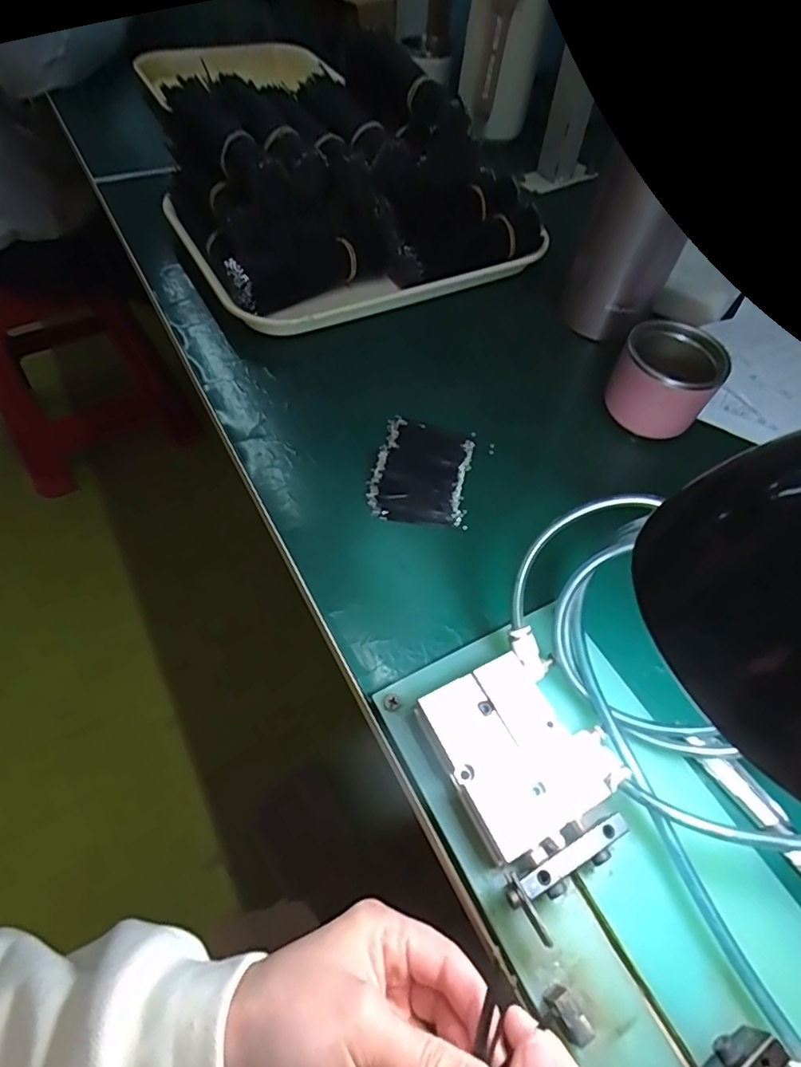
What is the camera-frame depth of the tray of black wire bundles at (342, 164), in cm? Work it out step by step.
Edge pixels: (164, 214), (541, 216)
True span across the line of sight ≈ 32.3 cm
Span in pixels = √((541 - 164)² + (216 - 214)²) = 377 px
Focal length ≈ 560 px
Depth = focal length × true span / span in pixels = 560 × 32.3 / 377 = 48.0 cm
